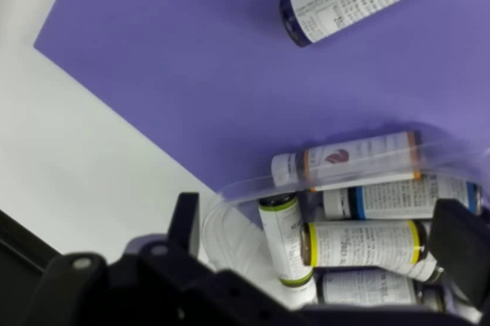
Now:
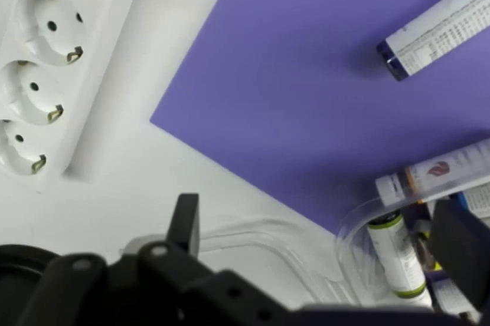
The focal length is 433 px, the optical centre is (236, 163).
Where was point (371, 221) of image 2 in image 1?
[259, 201]
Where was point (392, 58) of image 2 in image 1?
[292, 17]
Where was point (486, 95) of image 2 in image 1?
[407, 81]
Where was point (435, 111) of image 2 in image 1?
[349, 89]
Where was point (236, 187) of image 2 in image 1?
[130, 137]
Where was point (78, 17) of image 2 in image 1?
out of view
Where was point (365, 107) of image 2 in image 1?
[270, 71]
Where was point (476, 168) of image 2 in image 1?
[378, 164]
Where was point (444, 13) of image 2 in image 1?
out of view
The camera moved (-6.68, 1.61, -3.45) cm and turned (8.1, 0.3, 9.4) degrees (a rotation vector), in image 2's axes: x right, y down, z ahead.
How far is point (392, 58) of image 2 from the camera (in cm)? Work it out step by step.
In image 1: (292, 17)
Lens distortion: small
Without the rotation = (292, 17) rotated by (-8.1, -0.3, -9.4) degrees = (269, 76)
Shift in x = 269 - 392 = -123 px
Pixels from centre = 269 - 236 = 33 px
Depth = (focal length × move right - pixels from centre × move ahead) / shift = (433 × (-6.68) - 33 × (-3.45)) / (-123) = (-2892.44 - (-113.85)) / (-123) = -2778.59 / (-123) = 22.6 cm
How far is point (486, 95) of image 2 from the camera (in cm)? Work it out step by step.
In image 1: (407, 81)
Lens distortion: small
Without the rotation = (407, 81) rotated by (-8.1, -0.3, -9.4) degrees = (391, 117)
Shift in x = 391 - 486 = -95 px
Pixels from centre = 391 - 236 = 155 px
Depth = (focal length × move right - pixels from centre × move ahead) / shift = (433 × (-6.68) - 155 × (-3.45)) / (-95) = (-2892.44 - (-534.75)) / (-95) = -2357.69 / (-95) = 24.8 cm
